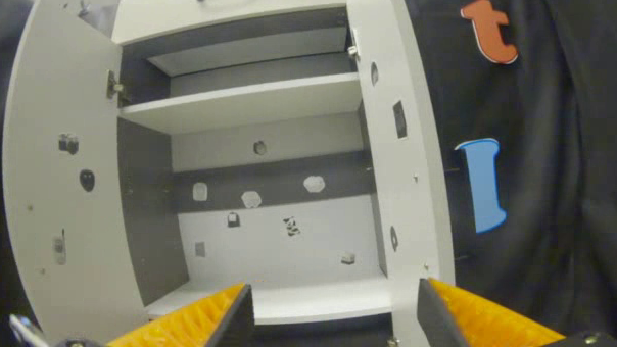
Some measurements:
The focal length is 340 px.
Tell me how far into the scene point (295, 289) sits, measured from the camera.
72.0cm.

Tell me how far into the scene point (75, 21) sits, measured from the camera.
38.2cm.

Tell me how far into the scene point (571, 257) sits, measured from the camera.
84.4cm.

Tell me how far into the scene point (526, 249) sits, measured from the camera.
85.4cm.

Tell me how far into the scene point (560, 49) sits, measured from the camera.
83.9cm.

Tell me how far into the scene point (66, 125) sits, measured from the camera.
39.3cm.

